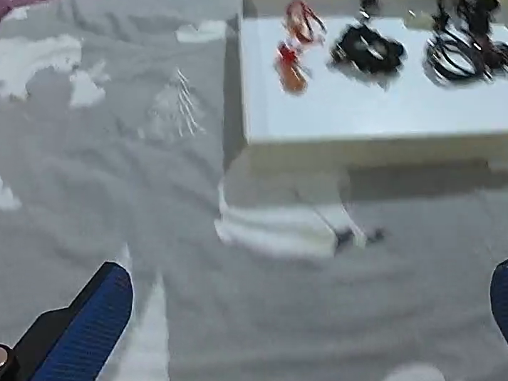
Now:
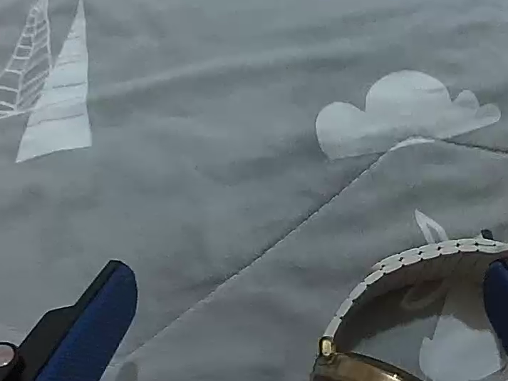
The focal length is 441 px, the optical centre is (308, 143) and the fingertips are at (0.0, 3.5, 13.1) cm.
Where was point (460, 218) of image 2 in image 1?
out of view
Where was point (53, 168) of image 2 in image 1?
out of view
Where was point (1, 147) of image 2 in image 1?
out of view
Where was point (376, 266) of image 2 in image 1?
out of view
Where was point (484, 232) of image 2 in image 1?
out of view
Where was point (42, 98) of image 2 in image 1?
[129, 352]
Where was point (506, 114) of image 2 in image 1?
out of view
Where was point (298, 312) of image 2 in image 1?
out of view
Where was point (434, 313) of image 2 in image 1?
out of view
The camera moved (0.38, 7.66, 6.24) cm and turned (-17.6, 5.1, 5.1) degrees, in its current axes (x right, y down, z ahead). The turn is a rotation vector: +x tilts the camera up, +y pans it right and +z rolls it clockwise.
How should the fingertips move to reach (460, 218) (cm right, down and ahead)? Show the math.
Match in image 1: out of view, so can't triangulate
Estimated depth: about 15.5 cm
Right of the camera: about 5.6 cm
Down from the camera: about 2.8 cm
Offset = (right, down, depth) - fingertips = (5.6, 2.8, 15.5) - (0.0, 3.5, 13.1) = (5.6, -0.7, 2.4) cm
Between the fingers? no
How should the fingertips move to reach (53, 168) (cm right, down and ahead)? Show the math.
Match in image 1: out of view, so can't triangulate
Estimated depth: about 15.0 cm
Right of the camera: about -9.9 cm
Down from the camera: about 1.0 cm
Offset = (right, down, depth) - fingertips = (-9.9, 1.0, 15.0) - (0.0, 3.5, 13.1) = (-9.9, -2.5, 1.9) cm
Between the fingers? no
